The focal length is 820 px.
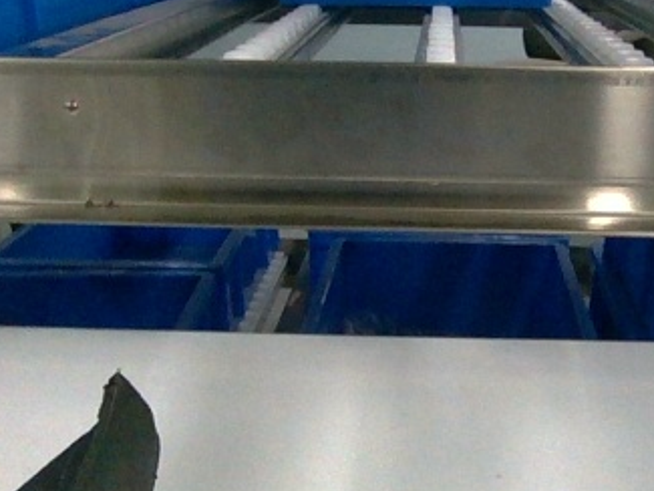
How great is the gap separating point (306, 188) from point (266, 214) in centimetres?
3.0

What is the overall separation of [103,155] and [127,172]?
1.6cm

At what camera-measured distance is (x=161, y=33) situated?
676 millimetres

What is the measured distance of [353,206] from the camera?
0.48m

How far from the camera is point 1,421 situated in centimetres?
49.3

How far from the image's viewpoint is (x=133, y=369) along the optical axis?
52.4 centimetres

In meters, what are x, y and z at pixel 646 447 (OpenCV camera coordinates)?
(0.177, 0.113, 0.436)

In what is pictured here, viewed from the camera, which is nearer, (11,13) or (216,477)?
(216,477)

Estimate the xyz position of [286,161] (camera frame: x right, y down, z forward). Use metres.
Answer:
(-0.023, -0.049, 0.480)

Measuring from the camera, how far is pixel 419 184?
47.5cm

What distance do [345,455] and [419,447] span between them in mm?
41

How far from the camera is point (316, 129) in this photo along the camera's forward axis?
47.0 cm

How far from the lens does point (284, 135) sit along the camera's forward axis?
47.4cm

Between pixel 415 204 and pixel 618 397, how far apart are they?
0.552 feet

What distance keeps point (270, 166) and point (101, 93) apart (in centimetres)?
10.1

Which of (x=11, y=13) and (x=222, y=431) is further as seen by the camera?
(x=11, y=13)

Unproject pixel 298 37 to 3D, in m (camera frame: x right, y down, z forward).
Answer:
(-0.026, -0.196, 0.772)

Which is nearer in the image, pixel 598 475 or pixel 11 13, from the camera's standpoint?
pixel 598 475

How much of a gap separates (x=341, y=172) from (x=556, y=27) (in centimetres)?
46.3

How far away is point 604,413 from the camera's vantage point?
462 mm

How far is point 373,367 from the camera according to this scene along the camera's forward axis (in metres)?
0.51
